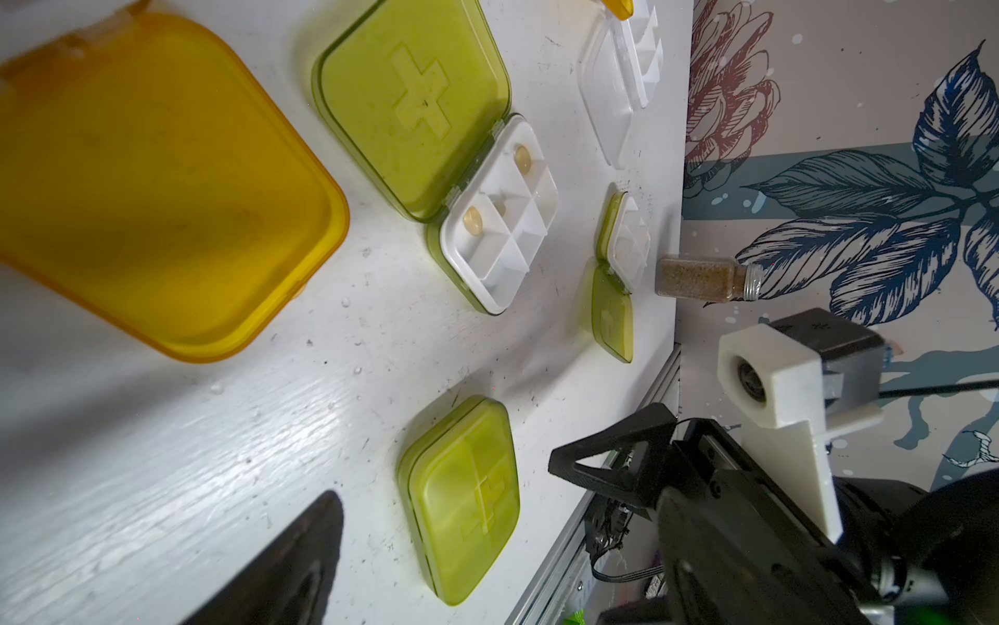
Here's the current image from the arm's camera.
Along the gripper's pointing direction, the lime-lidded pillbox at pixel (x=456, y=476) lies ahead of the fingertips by 64 millimetres.
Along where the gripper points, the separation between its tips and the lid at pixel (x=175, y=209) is 40 millimetres.
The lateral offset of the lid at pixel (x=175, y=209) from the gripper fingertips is 93 millimetres to the left.
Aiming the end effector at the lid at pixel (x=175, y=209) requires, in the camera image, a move up.
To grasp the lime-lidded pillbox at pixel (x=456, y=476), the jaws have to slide left.
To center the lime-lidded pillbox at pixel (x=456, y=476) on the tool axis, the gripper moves 22 millimetres to the left and 70 millimetres down.
